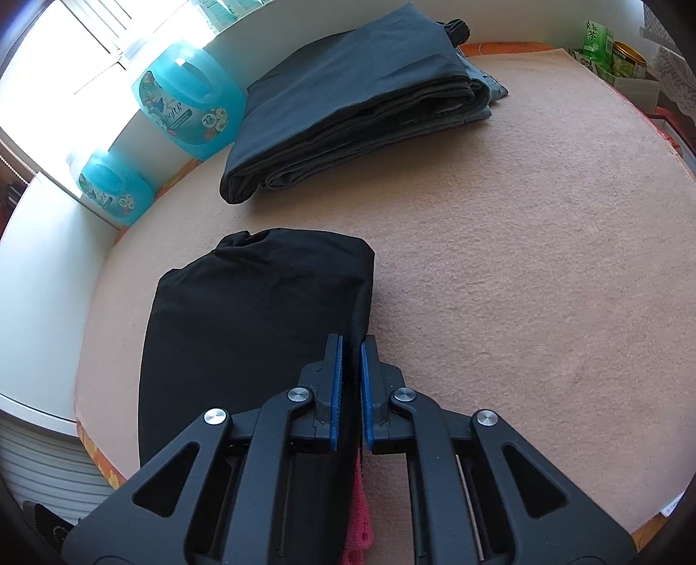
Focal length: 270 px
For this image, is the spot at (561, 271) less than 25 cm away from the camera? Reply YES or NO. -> YES
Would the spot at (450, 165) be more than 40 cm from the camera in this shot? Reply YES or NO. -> NO
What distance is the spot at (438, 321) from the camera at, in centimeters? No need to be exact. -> 14 cm
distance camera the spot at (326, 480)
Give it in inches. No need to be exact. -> 4 in
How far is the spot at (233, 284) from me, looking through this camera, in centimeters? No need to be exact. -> 17 cm
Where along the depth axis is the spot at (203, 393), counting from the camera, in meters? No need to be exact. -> 0.14 m
